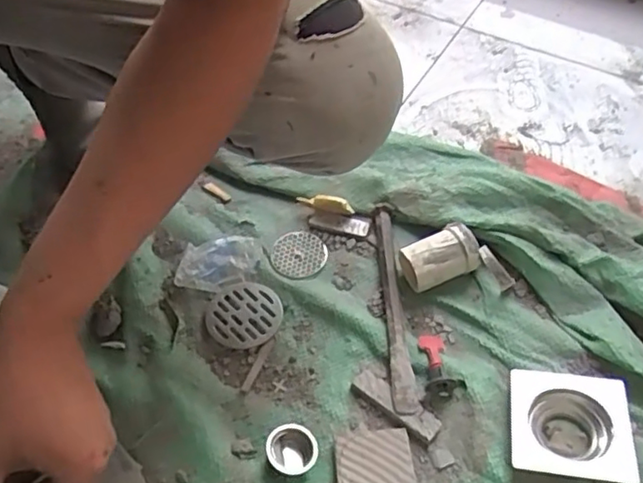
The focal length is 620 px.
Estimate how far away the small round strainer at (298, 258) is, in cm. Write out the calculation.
Opposite edges: (268, 255), (328, 255)
True size across the view ≈ 6.8 cm
Size in pixels = 328 − 268 = 60 px
Distance = focal length × true size ÷ size in pixels = 620 × 6.8 ÷ 60 = 70.3 cm
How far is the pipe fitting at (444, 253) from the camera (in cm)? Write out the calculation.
Opposite edges: (402, 273), (477, 240)
True size across the view ≈ 8.6 cm
Size in pixels = √((477 − 402)² + (273 − 240)²) = 82 px
Distance = focal length × true size ÷ size in pixels = 620 × 8.6 ÷ 82 = 65.0 cm
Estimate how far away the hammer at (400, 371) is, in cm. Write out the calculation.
Opposite edges: (374, 217), (430, 443)
True size across the view ≈ 23.8 cm
Size in pixels = √((430 − 374)² + (443 − 217)²) = 233 px
Distance = focal length × true size ÷ size in pixels = 620 × 23.8 ÷ 233 = 63.3 cm
